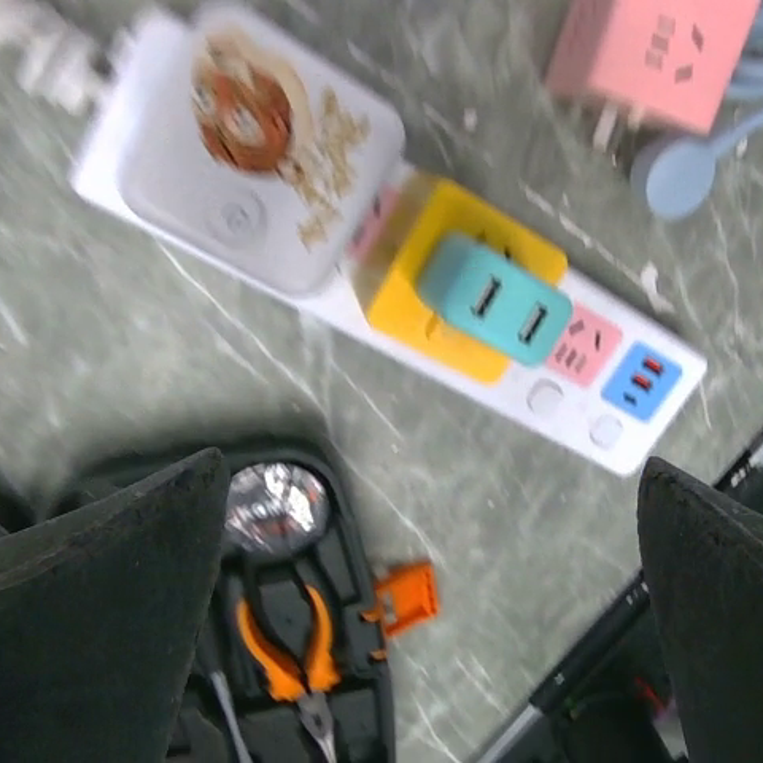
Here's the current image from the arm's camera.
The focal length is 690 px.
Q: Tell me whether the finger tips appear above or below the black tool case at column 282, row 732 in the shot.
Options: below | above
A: above
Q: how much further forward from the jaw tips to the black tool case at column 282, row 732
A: 14 mm.
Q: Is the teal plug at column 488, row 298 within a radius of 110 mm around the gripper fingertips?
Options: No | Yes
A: Yes
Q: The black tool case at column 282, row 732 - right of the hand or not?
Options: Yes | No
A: No
